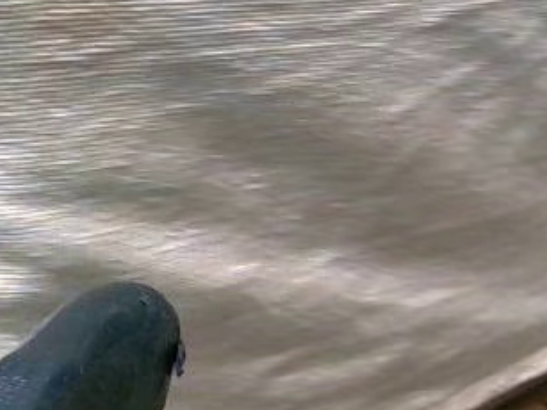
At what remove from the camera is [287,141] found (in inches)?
9.79

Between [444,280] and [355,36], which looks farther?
[444,280]

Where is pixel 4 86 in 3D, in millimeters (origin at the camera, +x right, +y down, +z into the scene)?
(-75, -33, 212)

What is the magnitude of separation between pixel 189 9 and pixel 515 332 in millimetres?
237

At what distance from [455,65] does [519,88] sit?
0.131 feet

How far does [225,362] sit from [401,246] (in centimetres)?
8.6

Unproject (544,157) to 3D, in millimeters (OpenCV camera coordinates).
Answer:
(123, -22, 319)

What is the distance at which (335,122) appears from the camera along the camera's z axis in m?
0.26

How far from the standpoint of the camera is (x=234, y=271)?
0.843ft

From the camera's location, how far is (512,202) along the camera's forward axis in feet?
1.04

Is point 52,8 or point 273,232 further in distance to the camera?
point 273,232

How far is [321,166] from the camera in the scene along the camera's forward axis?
0.849 feet

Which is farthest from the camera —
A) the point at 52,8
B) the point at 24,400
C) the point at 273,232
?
the point at 273,232

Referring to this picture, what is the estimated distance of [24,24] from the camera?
207mm

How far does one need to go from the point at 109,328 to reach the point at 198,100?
0.15 m

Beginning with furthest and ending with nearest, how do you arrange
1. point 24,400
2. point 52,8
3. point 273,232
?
1. point 273,232
2. point 52,8
3. point 24,400

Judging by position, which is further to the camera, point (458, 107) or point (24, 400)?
point (458, 107)

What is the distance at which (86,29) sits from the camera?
211 millimetres

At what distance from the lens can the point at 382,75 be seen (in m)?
0.26

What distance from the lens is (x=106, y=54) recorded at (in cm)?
21.5

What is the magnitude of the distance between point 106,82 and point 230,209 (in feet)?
0.19

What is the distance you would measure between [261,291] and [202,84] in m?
0.08

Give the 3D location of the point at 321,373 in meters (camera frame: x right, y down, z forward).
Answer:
(0.020, 0.070, 0.293)
